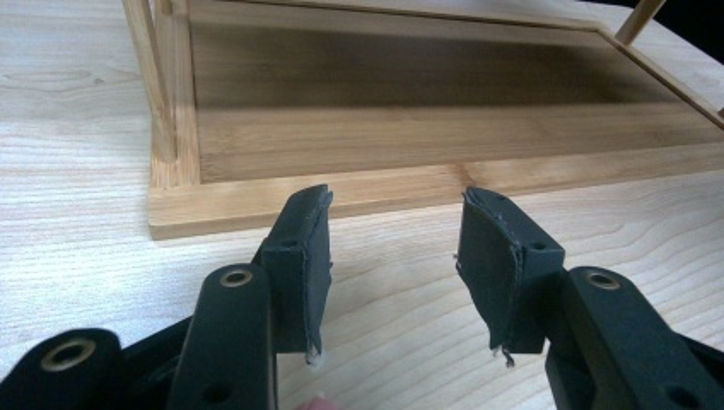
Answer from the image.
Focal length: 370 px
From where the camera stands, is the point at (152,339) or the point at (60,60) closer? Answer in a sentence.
Between the point at (152,339) and the point at (60,60), the one closer to the camera is the point at (152,339).

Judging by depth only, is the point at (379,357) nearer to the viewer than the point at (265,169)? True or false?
true

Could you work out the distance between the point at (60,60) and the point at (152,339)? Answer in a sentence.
The segment joining the point at (60,60) and the point at (152,339) has a length of 22.0 cm.

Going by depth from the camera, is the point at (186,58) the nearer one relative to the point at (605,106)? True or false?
true

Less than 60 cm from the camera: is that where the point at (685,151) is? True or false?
true

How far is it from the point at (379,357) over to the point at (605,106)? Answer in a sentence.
The distance of the point at (379,357) from the point at (605,106) is about 29.0 cm.

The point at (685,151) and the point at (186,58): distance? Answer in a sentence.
The Euclidean distance from the point at (685,151) to the point at (186,58) measures 35.3 cm.

